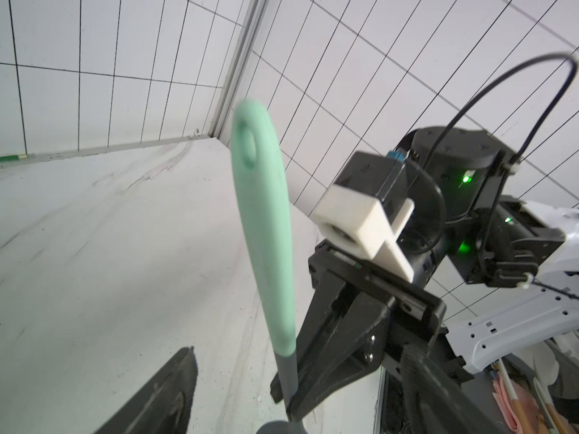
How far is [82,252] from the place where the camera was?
1.152 feet

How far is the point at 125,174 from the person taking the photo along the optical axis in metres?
0.49

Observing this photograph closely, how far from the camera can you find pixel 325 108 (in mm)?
641

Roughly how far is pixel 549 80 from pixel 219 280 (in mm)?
704

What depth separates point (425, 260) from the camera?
0.19 metres

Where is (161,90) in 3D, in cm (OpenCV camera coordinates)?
(-29.0, -27.0, 56.1)

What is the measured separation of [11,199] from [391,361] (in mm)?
511

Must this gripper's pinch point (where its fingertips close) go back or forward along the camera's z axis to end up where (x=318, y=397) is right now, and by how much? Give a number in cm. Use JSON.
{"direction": "forward", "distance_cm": 5.9}

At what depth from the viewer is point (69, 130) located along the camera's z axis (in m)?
0.46

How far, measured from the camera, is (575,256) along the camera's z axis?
218 millimetres

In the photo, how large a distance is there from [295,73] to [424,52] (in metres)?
0.30

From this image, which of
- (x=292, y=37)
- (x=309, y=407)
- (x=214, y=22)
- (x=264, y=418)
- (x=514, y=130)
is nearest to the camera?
(x=309, y=407)

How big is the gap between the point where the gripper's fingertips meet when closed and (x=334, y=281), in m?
0.09

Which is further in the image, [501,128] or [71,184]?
[501,128]

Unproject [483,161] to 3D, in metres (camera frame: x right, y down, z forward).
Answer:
(0.131, -0.035, 0.163)

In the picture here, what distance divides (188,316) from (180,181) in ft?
1.00

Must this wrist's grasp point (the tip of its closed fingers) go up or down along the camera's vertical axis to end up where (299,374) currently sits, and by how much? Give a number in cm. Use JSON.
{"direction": "down", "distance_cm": 4.2}

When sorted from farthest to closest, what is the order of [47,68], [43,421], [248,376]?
1. [47,68]
2. [248,376]
3. [43,421]

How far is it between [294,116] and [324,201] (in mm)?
604

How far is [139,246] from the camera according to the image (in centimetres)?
40.0

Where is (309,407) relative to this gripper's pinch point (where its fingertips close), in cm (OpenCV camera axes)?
(1.0, 6.1, 5.7)

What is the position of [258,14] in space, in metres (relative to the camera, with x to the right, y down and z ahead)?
(-0.077, -0.476, 0.616)

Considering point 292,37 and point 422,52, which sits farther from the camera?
point 292,37

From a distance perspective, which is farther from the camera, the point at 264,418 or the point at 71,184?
the point at 71,184

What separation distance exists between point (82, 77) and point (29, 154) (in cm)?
14.8

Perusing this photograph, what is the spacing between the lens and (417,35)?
512mm

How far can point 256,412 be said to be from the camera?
328 millimetres
